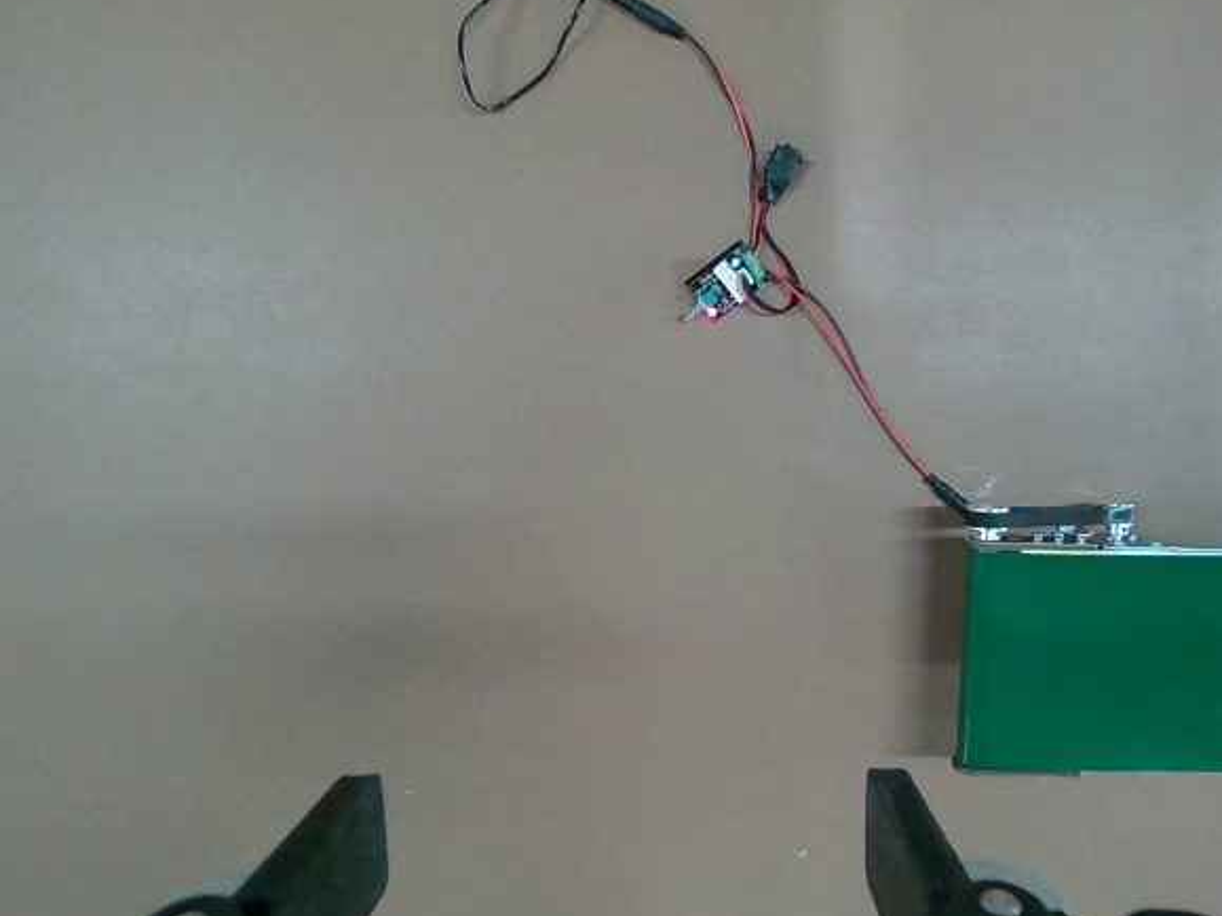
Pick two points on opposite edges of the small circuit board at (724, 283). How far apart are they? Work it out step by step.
Actual size ≈ 6.4 cm
Edge pixels: (682, 315), (756, 260)
Apparent size = sqrt((756 - 682)^2 + (315 - 260)^2) = 92 px
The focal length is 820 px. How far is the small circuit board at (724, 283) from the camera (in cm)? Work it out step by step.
Depth = focal length * actual size / apparent size = 820 * 6.4 / 92 = 57.0 cm
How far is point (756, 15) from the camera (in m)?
0.555
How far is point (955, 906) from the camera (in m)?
0.106
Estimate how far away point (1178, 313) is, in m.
0.575
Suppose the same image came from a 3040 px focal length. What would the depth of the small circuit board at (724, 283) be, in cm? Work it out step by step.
Depth = focal length * actual size / apparent size = 3040 * 6.4 / 92 = 211.5 cm
